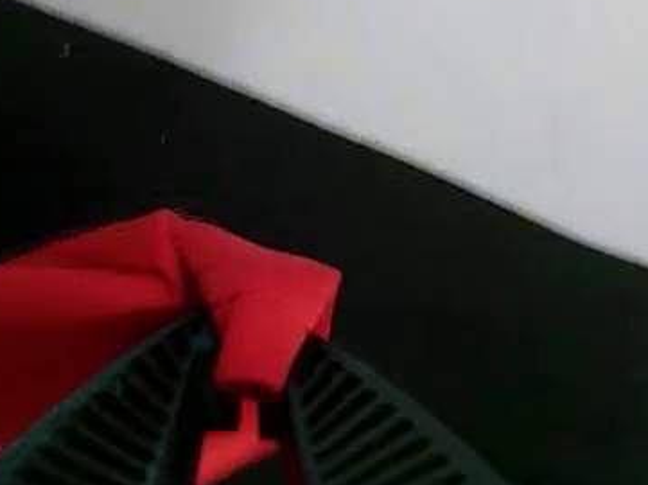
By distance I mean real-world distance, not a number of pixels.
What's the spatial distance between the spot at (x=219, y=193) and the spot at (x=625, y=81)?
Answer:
7.0 inches
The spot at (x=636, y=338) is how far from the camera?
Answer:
13.6 inches
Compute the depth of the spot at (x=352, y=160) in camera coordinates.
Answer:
13.9 inches
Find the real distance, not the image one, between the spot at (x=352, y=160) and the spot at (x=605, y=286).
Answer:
4.8 inches
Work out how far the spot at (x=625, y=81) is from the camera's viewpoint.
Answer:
13.5 inches
